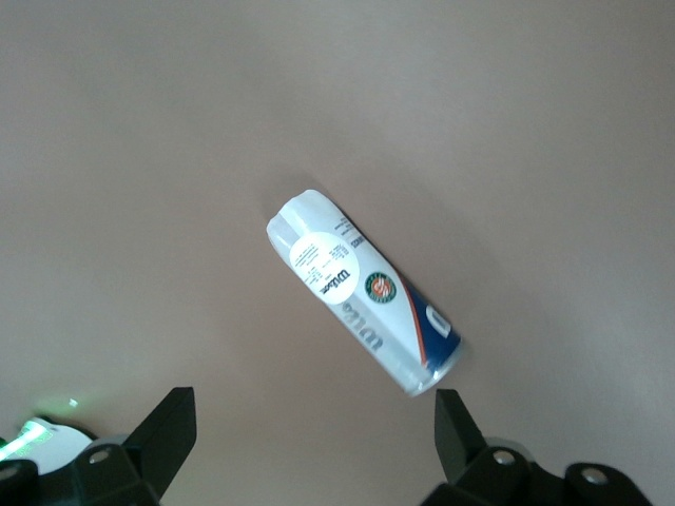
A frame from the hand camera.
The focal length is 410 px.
Comparing point (157, 448) and point (197, 357), the more distant object is point (197, 357).
Out of point (586, 214) and point (200, 386), closest to the camera is point (586, 214).
The depth of point (102, 196) is 51.2 cm.
